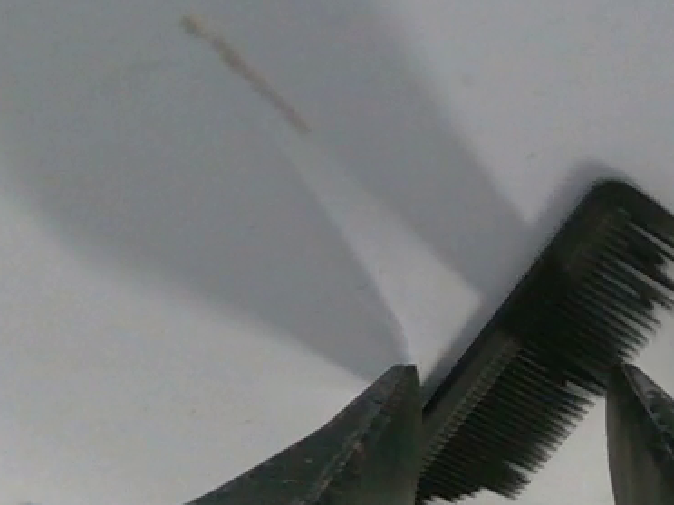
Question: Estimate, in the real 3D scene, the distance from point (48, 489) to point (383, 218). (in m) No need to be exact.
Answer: About 0.10 meters

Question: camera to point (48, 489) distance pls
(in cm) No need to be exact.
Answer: About 18 centimeters

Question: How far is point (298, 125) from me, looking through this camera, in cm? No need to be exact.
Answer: About 14 centimeters

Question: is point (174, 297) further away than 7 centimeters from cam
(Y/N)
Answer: Y

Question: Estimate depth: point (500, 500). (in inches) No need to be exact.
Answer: About 6 inches

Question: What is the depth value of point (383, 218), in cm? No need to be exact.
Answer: About 14 centimeters

